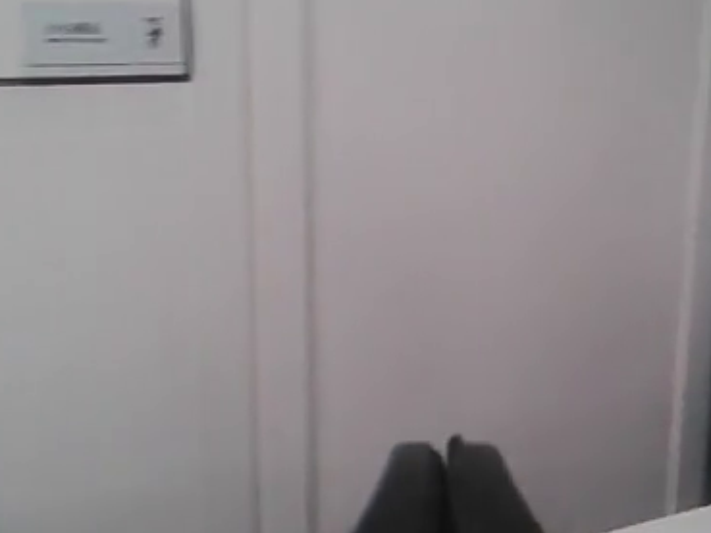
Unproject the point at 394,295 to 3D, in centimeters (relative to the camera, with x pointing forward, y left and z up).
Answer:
(104.4, -4.3, -3.2)

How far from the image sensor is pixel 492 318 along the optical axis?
1102 millimetres

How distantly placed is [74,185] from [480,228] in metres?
0.436

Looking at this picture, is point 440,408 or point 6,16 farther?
point 440,408

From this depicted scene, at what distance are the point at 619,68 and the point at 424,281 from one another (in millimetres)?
341

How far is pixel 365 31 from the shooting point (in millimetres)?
958

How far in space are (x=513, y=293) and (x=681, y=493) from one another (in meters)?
0.418

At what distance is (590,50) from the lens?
106.6 cm

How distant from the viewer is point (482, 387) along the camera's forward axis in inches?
44.17

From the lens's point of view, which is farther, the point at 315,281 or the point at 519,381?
the point at 519,381

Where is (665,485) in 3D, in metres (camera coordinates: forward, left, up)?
(1.268, -0.422, -0.299)

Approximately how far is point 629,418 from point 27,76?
829 mm

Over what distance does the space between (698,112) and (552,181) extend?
22.4 cm

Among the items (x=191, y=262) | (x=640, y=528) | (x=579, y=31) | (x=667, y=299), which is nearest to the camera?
(x=640, y=528)

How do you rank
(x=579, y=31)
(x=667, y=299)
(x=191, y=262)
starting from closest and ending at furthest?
(x=191, y=262) < (x=579, y=31) < (x=667, y=299)

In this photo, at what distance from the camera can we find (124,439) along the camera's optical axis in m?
0.956

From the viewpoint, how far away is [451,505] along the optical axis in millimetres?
98

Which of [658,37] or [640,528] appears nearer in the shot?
[640,528]

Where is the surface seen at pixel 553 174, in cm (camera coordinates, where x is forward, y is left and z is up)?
(108.8, -23.1, 10.8)

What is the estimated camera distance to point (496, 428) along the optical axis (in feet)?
3.757

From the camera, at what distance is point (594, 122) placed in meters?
1.094

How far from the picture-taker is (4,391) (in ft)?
2.956

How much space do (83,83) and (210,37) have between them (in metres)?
0.121
